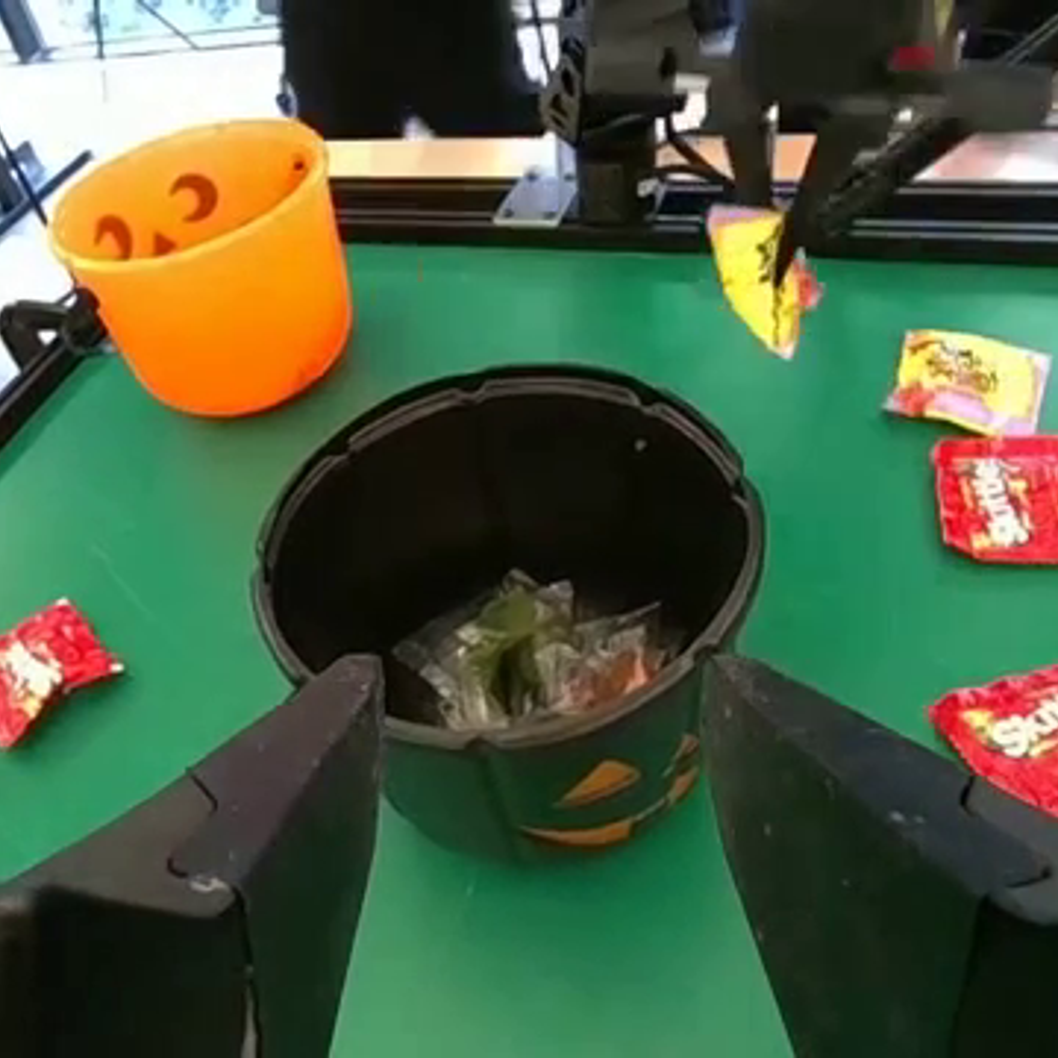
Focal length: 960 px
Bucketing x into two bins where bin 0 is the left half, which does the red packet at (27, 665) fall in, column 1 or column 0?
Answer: column 0
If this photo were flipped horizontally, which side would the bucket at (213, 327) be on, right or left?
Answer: right
